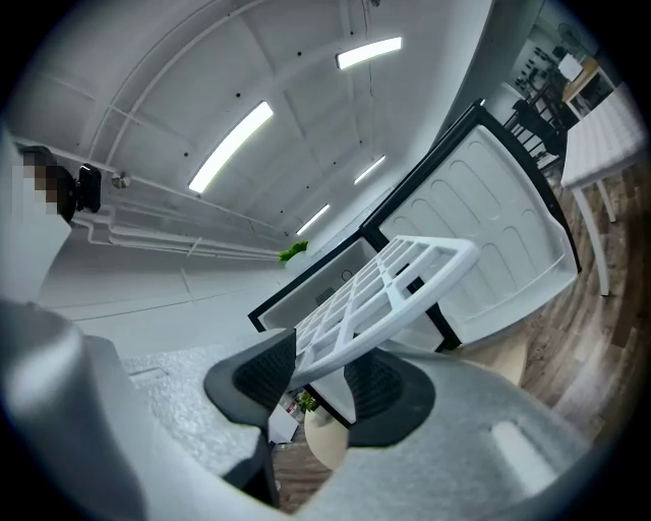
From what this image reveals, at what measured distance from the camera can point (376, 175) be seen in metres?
5.056

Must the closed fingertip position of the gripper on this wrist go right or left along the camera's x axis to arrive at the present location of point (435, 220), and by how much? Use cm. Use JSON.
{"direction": "right", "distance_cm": 25.9}

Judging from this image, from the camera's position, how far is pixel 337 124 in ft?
9.392

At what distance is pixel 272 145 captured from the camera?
7.950ft

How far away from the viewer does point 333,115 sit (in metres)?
2.582

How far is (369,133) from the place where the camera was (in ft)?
11.967

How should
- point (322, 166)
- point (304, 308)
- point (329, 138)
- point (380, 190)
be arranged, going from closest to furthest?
point (304, 308) < point (329, 138) < point (322, 166) < point (380, 190)

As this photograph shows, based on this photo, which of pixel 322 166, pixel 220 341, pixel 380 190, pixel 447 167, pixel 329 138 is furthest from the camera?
pixel 380 190

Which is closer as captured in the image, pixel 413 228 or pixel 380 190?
pixel 413 228

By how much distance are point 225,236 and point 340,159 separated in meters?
3.769

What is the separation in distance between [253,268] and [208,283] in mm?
1468

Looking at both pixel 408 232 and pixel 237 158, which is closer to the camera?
pixel 408 232

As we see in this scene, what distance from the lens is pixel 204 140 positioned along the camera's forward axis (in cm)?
153.4

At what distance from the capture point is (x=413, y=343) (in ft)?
1.489

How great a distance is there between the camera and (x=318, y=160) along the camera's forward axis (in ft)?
11.762

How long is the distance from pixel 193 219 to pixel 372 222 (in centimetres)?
305.8

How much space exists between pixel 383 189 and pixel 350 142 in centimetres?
212.9

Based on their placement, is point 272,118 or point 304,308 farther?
point 272,118

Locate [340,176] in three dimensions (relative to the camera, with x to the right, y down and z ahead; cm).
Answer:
(57.0, -269.4, 470.8)

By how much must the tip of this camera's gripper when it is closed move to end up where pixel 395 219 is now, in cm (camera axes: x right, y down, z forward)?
(18.2, -14.6, 23.8)

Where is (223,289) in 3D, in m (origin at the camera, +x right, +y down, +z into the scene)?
(-1.814, 0.583, 2.457)

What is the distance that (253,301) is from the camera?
2913mm

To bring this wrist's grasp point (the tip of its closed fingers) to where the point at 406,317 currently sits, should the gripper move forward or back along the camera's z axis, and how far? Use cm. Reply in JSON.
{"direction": "back", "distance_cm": 4.3}

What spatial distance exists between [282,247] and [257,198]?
6.855ft

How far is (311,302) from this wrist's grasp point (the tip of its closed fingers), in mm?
500

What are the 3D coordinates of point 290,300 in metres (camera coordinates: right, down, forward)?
(-0.093, 0.122, 0.418)

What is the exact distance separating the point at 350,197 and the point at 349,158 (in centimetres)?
145.9
